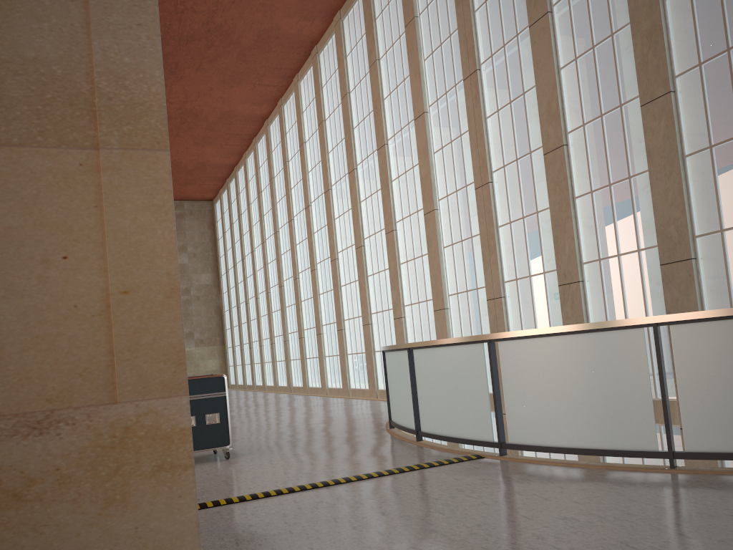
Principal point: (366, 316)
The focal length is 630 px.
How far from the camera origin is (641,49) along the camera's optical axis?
13721 millimetres

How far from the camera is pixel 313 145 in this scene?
3350cm

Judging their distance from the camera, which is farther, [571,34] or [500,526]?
[571,34]

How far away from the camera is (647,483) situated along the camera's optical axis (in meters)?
6.75

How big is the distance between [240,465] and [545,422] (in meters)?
5.13

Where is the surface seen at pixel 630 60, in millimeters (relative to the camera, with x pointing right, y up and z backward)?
(5918, 5726, -14172)

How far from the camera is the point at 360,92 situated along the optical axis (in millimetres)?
27672

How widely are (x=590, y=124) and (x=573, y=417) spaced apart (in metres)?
9.85

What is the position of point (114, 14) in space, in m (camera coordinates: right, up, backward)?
(-2.10, 2.52, -5.29)

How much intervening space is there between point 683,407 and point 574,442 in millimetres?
1420

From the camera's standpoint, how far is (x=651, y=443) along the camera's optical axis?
7.39 m

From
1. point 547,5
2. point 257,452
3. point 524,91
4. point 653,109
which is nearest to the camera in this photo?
point 257,452

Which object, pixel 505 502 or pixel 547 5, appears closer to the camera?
pixel 505 502

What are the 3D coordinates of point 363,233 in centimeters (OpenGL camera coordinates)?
(-11, 372, -2826)

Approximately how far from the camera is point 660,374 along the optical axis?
727 cm

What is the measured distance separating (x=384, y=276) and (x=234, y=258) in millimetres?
28727

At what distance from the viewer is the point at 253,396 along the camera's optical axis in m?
33.1

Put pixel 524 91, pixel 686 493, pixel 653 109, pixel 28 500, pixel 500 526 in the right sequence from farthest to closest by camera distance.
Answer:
pixel 524 91 > pixel 653 109 > pixel 686 493 > pixel 500 526 > pixel 28 500

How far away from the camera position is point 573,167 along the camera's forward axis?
52.6ft

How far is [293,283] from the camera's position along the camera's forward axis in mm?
38566

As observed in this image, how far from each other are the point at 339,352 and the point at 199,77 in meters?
16.8

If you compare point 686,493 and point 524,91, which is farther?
point 524,91

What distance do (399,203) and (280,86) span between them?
51.2 ft
